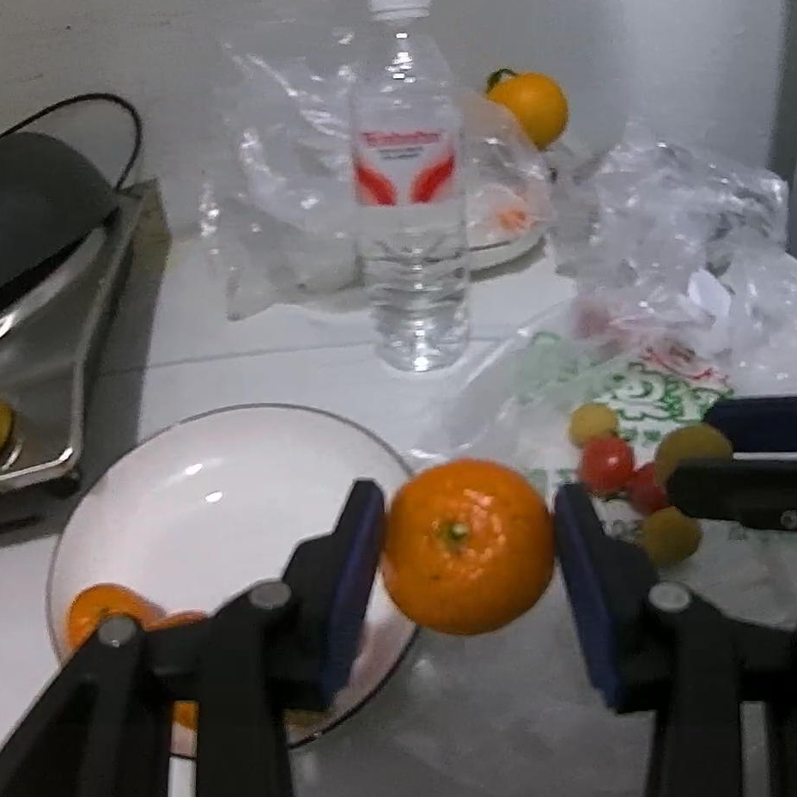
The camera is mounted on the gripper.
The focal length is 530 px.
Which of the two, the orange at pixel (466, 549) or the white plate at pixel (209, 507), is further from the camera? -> the white plate
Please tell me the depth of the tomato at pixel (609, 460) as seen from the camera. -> approximately 24.0 cm
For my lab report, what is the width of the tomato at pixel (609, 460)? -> approximately 2.7 cm
